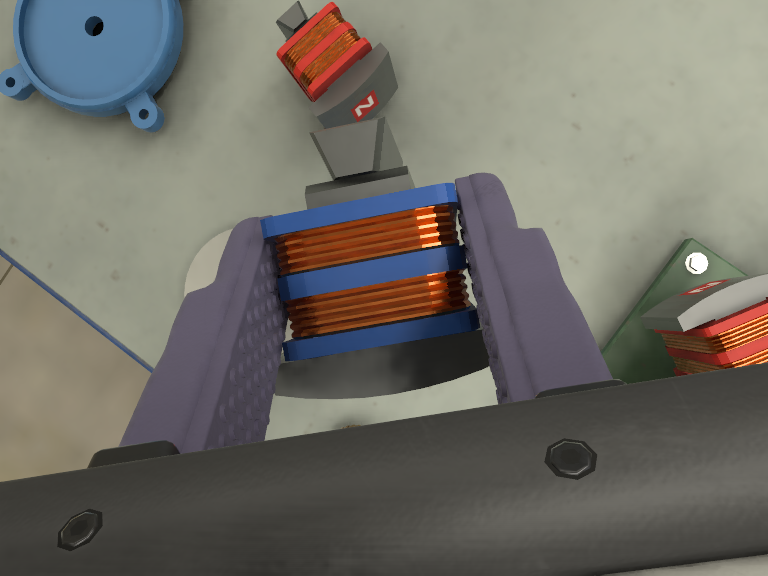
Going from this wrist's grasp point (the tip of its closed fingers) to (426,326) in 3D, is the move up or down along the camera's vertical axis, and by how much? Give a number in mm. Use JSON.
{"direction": "down", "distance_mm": 22}

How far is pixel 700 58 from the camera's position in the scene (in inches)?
15.36

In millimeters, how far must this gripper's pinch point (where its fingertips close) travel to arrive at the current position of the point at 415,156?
269

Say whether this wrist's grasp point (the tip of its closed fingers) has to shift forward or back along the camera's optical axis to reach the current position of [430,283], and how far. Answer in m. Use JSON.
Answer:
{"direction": "back", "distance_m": 0.024}

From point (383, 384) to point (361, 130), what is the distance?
0.057 meters

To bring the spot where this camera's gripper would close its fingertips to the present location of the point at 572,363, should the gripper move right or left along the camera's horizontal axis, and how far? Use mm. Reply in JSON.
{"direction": "right", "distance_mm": 30}

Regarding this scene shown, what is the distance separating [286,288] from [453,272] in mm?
36

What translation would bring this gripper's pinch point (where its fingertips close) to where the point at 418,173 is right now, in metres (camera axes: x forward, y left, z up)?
(0.258, -0.026, 0.062)

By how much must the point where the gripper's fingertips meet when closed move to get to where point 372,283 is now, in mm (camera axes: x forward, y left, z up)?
(-23, -1, -13)

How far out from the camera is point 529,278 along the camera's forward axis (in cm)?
10.5

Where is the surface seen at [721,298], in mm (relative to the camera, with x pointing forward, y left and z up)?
(284, -156, -5)

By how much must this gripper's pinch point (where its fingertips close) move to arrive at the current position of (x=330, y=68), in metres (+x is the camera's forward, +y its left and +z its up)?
(0.184, 0.026, 0.106)

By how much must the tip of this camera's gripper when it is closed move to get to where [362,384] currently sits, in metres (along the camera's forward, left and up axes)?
(-0.013, 0.002, -0.036)

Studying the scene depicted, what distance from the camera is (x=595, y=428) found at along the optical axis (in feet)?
0.199

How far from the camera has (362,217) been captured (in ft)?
0.422

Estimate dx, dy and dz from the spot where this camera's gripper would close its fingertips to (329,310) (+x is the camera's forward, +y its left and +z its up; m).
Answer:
(-0.021, 0.008, -0.019)

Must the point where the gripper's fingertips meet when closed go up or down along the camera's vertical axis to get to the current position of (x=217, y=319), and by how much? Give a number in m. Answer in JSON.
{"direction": "down", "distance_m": 0.020}

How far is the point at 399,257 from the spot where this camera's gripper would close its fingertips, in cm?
2.6

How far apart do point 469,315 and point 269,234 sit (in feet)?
0.150

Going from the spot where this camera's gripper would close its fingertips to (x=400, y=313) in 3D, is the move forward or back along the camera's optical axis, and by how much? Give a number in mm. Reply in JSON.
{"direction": "back", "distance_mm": 22}
